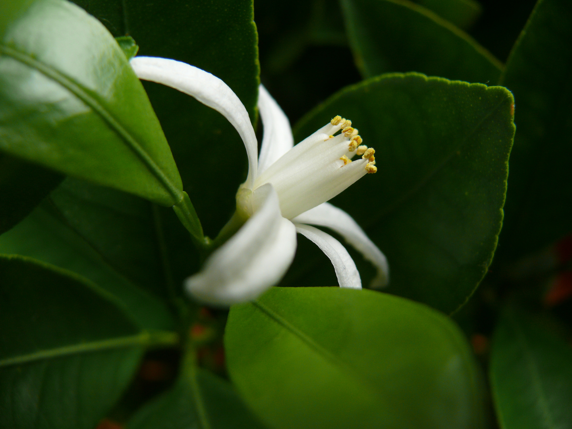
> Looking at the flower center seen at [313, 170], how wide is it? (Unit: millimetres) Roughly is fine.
6
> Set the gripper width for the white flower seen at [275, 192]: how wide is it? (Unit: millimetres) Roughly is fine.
28
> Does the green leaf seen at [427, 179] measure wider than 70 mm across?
No.
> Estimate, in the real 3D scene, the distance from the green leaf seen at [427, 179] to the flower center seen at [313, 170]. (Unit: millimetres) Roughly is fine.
16
